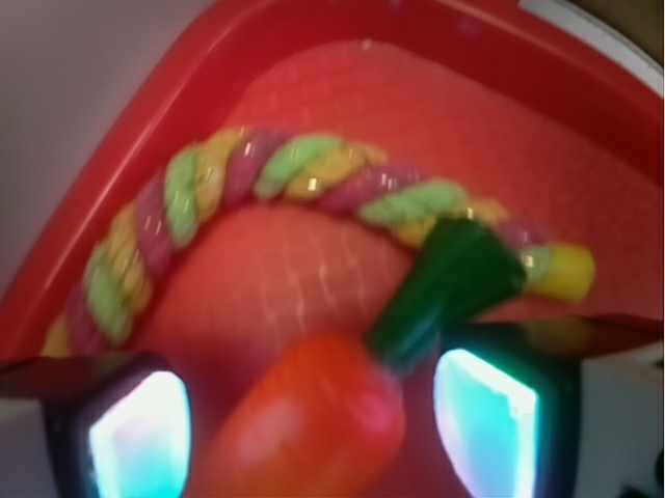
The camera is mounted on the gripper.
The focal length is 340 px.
Point x=650, y=303 sits 8.2 centimetres from the camera.
From the viewpoint of this photo, point x=483, y=23 is 8.7 centimetres away.
The z-distance from the camera to point x=562, y=241 is 8.6 centimetres.
The segment joining point x=373, y=190 and point x=177, y=161 has a length of 4.8 centimetres.
